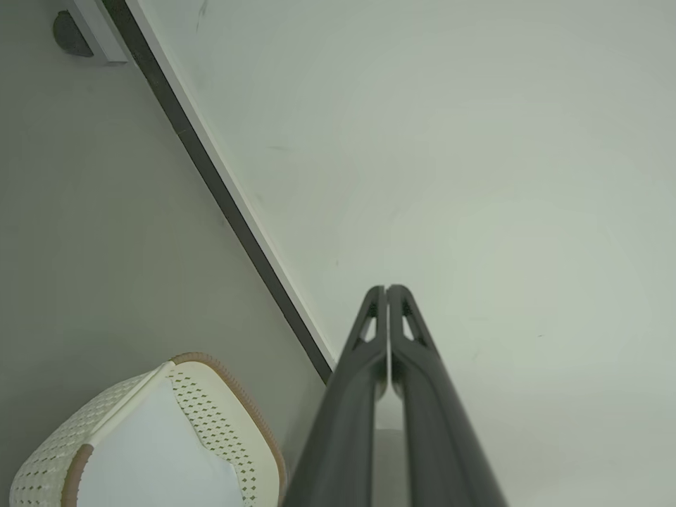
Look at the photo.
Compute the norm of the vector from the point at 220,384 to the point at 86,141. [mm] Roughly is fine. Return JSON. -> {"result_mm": 430}
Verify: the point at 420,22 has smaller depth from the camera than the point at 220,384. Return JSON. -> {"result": false}
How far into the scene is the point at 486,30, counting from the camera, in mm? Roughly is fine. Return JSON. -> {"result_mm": 548}
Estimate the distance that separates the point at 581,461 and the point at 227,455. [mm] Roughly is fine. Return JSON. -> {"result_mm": 1007}
